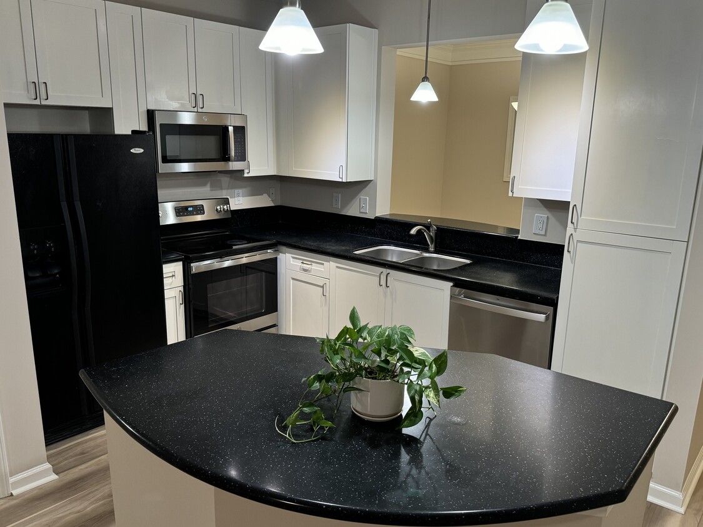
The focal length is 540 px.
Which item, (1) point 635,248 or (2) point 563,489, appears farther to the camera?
(1) point 635,248

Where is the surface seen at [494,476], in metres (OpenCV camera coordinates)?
(0.32, 0.48, 1.20)

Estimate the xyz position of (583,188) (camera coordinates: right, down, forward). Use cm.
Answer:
(107, -34, 249)

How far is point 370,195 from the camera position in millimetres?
4027

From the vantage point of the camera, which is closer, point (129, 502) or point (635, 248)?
point (129, 502)

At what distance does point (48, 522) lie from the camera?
2324 millimetres

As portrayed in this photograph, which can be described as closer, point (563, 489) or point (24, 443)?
point (563, 489)

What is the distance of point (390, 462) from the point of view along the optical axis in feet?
4.10

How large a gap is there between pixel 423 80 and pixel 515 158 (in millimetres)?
805

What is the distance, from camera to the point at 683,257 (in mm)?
2264

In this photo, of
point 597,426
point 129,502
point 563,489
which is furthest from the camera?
point 129,502

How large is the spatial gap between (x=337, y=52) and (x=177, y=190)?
1.49 meters

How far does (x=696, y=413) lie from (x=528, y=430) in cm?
153

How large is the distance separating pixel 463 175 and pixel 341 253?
3.11 meters

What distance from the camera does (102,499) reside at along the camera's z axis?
248 cm

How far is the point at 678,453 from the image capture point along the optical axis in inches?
97.4

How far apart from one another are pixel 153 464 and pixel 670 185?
222 centimetres

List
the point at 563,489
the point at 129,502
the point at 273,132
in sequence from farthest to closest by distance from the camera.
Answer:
the point at 273,132 → the point at 129,502 → the point at 563,489

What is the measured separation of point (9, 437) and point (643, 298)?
9.61ft

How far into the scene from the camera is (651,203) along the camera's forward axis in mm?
2305

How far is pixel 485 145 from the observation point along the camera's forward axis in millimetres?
5953

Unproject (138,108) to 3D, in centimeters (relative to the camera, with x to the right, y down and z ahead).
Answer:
(-131, -95, 332)

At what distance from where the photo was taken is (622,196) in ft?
7.79
